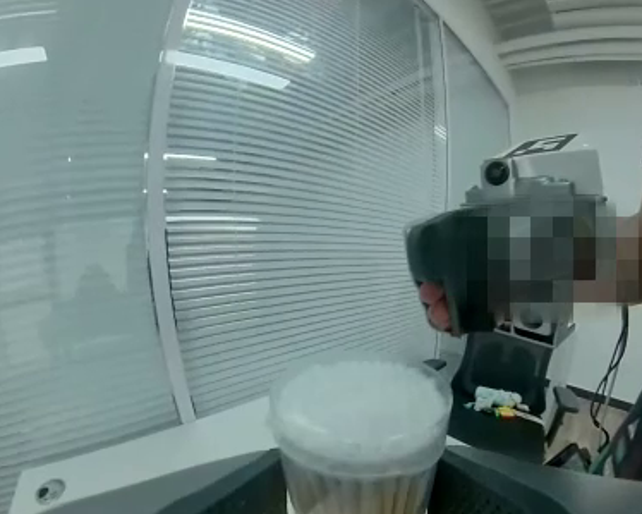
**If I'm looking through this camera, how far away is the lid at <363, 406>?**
around 5.9 cm

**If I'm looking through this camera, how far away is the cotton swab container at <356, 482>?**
around 4.6 cm

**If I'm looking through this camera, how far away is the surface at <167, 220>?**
around 50.4 cm

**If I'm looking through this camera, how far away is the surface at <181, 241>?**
around 52.0 cm

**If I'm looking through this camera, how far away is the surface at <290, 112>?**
around 66.9 cm

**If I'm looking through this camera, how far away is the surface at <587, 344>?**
around 135.7 cm

